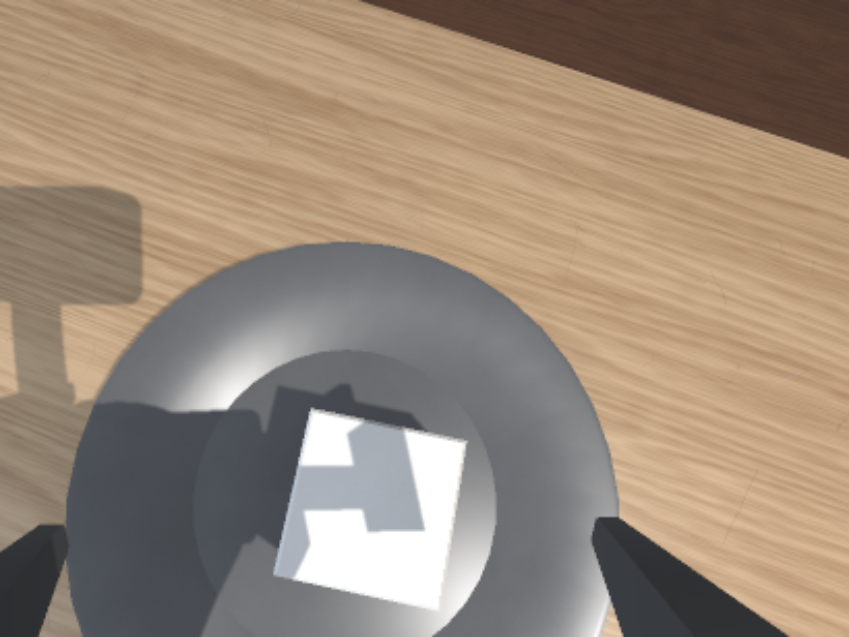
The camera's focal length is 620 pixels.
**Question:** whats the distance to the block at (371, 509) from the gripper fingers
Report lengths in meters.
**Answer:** Something like 0.110m.

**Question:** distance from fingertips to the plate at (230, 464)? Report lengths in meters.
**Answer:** 0.177m away.

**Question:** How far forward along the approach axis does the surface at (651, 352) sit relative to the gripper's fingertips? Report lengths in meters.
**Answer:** 0.174m.

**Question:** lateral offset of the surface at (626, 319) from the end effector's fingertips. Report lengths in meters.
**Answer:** 0.144m right to line up with the surface at (626, 319).

